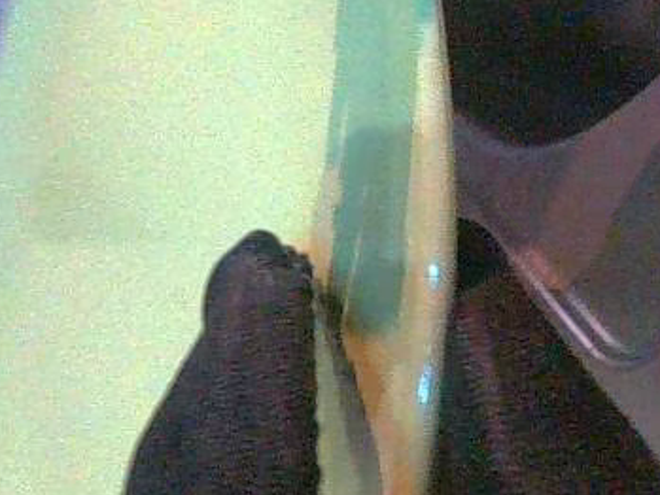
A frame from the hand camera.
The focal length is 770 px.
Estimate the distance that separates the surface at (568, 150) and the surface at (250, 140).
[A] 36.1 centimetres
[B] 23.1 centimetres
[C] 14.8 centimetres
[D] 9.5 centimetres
[D]
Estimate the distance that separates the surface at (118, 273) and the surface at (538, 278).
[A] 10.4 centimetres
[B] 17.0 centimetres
[A]
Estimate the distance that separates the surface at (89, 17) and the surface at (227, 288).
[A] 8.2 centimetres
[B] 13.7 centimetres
[B]
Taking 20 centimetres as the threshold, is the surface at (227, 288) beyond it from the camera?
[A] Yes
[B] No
[B]
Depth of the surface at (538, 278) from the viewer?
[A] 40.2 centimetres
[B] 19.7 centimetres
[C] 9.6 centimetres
[B]
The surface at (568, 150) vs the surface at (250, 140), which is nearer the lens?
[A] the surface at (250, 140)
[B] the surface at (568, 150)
[A]
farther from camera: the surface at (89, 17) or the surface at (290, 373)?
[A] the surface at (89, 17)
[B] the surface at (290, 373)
[A]
